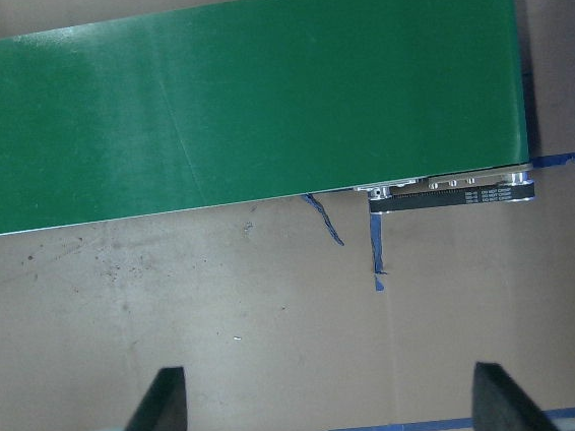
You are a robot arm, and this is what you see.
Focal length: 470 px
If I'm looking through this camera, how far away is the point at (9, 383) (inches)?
18.7 inches from the camera.
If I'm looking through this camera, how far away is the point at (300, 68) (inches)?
13.8 inches from the camera.
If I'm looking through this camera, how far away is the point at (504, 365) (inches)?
17.4 inches from the camera.
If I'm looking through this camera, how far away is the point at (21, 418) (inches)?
18.8 inches from the camera.
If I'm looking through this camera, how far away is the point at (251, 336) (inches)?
17.9 inches from the camera.
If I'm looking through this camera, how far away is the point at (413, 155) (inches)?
13.8 inches from the camera.
